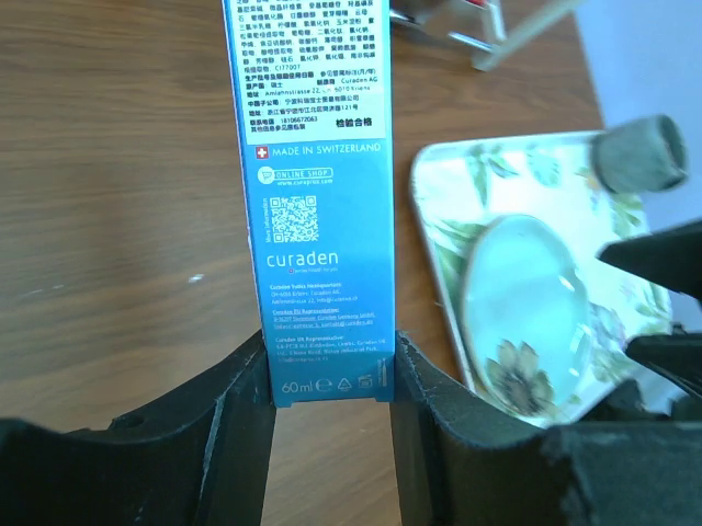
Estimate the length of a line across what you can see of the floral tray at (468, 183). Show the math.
True size ≈ 31.7 cm
Edges: (509, 138), (586, 411)
Apparent size = √((586 - 509)² + (411 - 138)²) = 284 px
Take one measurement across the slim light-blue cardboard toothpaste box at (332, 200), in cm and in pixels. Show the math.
True size ≈ 3.6 cm
Edges: (247, 203), (392, 199)
Apparent size = √((392 - 247)² + (203 - 199)²) = 145 px
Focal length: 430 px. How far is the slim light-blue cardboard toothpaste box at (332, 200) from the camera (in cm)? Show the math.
Distance = focal length · true size / apparent size = 430 · 3.6 / 145 = 10.7 cm
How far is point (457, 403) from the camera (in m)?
0.08
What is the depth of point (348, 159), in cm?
10.4
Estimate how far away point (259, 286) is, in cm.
11.4
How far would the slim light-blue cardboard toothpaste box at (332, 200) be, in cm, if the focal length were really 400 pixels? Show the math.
Distance = focal length · true size / apparent size = 400 · 3.6 / 145 = 9.9 cm
